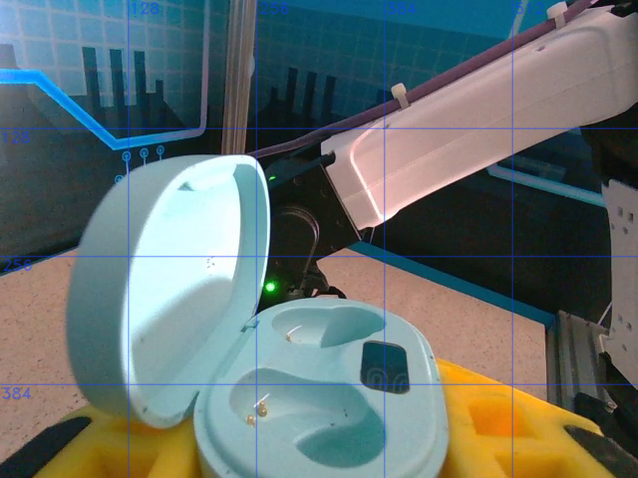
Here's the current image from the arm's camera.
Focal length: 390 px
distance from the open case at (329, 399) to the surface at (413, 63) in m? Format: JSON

{"answer_m": 0.700}

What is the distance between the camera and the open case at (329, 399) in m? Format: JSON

{"answer_m": 0.064}

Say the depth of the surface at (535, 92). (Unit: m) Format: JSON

{"answer_m": 0.210}

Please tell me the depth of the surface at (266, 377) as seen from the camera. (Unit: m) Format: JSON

{"answer_m": 0.068}

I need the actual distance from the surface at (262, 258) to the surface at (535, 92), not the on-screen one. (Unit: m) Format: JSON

{"answer_m": 0.195}

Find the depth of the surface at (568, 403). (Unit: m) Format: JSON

{"answer_m": 0.484}

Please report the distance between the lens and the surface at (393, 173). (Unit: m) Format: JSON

{"answer_m": 0.231}

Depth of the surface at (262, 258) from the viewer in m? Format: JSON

{"answer_m": 0.096}

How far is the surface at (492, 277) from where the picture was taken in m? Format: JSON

{"answer_m": 0.714}

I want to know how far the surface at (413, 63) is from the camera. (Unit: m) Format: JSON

{"answer_m": 0.661}

